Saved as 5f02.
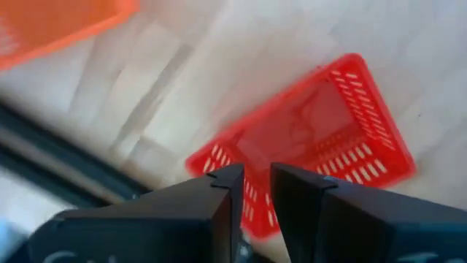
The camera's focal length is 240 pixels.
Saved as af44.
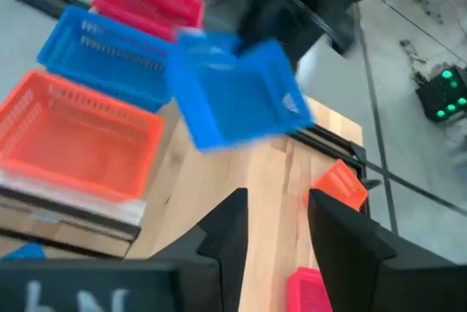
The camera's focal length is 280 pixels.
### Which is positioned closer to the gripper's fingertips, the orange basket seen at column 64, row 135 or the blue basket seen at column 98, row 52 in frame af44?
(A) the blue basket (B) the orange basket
B

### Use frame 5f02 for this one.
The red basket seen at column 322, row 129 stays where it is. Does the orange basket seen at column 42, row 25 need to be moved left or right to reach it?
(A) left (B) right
B

